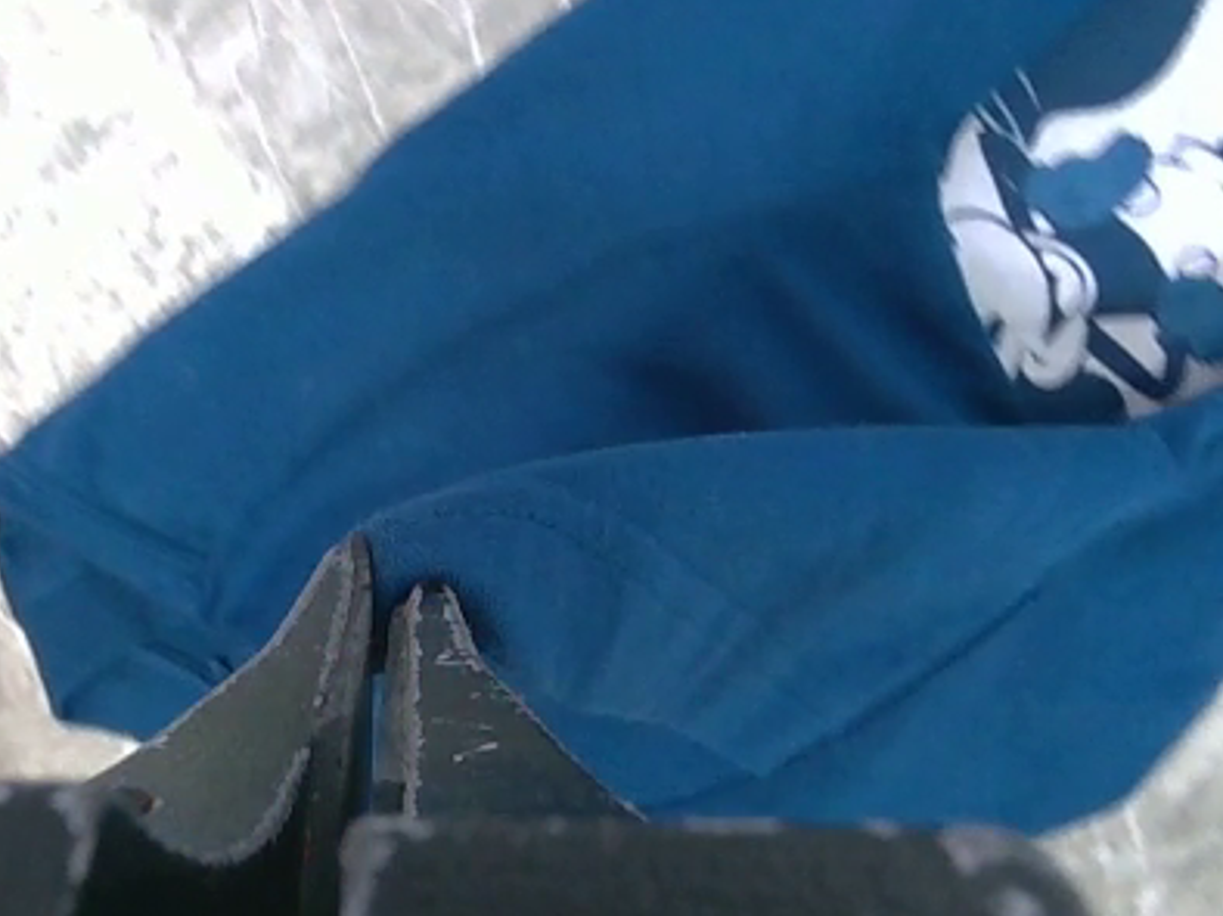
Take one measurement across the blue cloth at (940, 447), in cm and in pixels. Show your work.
Actual span ~ 23.0 cm
Opposite edges: (591, 1), (1169, 739)
Apparent span = sqrt((1169 - 591)**2 + (739 - 1)**2) = 937 px
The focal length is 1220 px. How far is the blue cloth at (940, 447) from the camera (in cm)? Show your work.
Distance from the camera = focal length * actual span / apparent span = 1220 * 23.0 / 937 = 29.9 cm
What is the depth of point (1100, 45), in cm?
29.4
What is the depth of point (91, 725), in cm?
31.0
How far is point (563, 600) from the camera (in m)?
0.161
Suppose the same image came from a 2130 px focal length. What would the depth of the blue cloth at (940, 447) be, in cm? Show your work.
Distance from the camera = focal length * actual span / apparent span = 2130 * 23.0 / 937 = 52.3 cm
